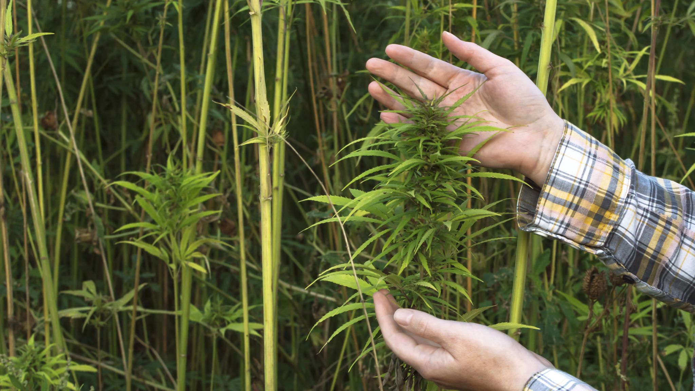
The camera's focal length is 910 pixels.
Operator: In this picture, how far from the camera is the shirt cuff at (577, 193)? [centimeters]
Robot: 84.0
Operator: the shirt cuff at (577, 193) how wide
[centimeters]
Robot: 9.7
